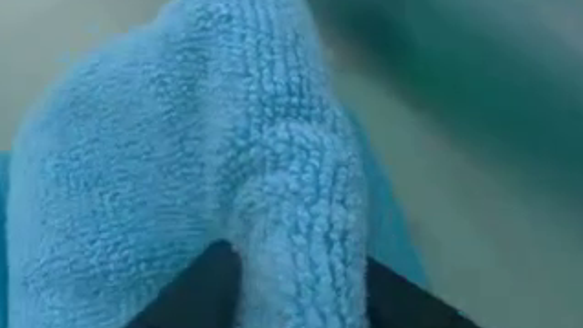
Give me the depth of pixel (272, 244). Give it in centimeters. It's roughly 8.8 cm from the lens.
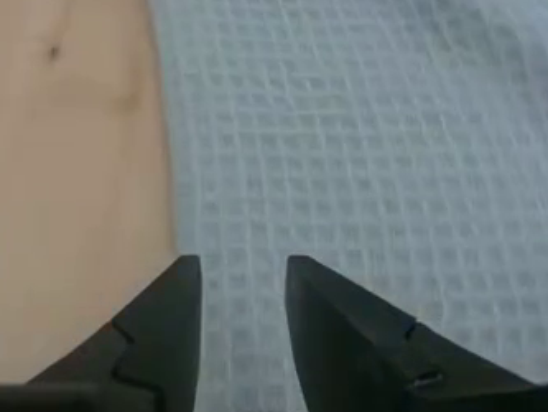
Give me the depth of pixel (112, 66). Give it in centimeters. It's roughly 17.9 cm from the lens.
